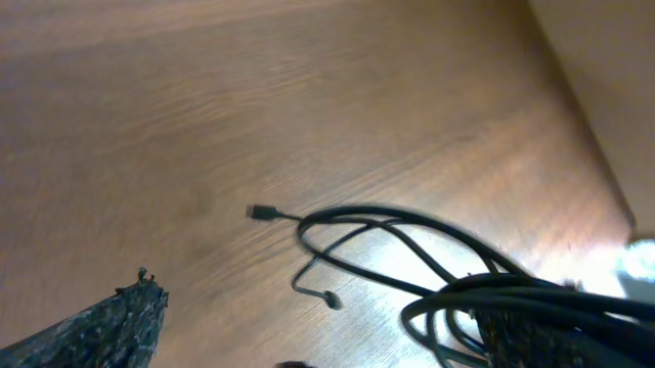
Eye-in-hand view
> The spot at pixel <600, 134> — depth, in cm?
Somewhere near 77.3 cm.
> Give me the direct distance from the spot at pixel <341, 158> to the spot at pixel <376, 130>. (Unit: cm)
About 7.6 cm, straight-line.
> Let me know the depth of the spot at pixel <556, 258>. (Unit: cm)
It's 59.7 cm away.
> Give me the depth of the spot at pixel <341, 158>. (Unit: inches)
16.7 in or so.
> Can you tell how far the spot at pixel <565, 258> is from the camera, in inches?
Roughly 24.1 in from the viewpoint.
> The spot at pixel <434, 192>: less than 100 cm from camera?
Yes
